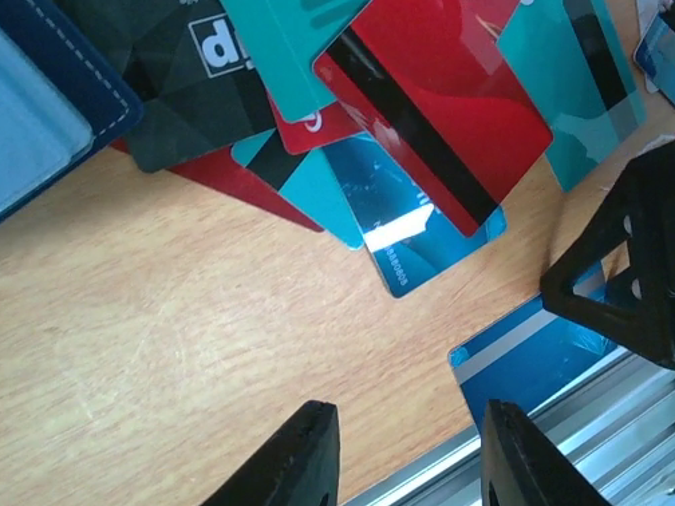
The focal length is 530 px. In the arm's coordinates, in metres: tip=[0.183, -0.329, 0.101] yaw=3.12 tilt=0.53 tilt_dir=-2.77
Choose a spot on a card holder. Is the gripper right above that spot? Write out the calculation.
Card holder: pixel (23, 129)
Where the gripper would land: (278, 283)
Error right in the image ≈ -0.062 m
Error up in the image ≈ 0.052 m
Image right, in the arm's axes = (cos(yaw), sin(yaw)) = (cos(3.12), sin(3.12)) = (-1.000, 0.022)
Image up, in the arm's axes = (-sin(yaw), cos(yaw)) = (-0.022, -1.000)
Move = error right × image right + error up × image up = -0.062 × (-1.000, 0.022) + 0.052 × (-0.022, -1.000) = (0.061, -0.053) m
Target = tip + move = (0.183, -0.329) + (0.061, -0.053) = (0.244, -0.382) m
Distance to move = √(0.061² + (-0.053)²) = 0.081 m
Lined up (within 0.02 m)? 0.081 ≥ 0.02, so no
